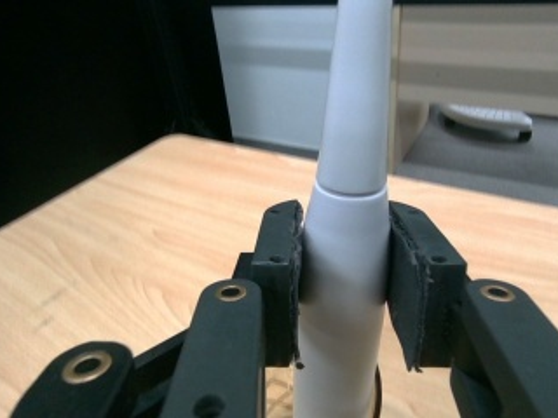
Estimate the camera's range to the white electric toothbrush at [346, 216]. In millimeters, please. about 85mm
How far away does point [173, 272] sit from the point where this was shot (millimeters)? about 330mm
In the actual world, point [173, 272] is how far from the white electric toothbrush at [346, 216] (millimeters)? about 272mm
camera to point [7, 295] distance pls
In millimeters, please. about 336mm
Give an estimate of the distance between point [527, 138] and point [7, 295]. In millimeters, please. about 1751mm
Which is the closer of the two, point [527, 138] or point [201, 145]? point [201, 145]
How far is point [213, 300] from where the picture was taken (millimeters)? about 69mm
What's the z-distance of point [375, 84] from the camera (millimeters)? about 77mm
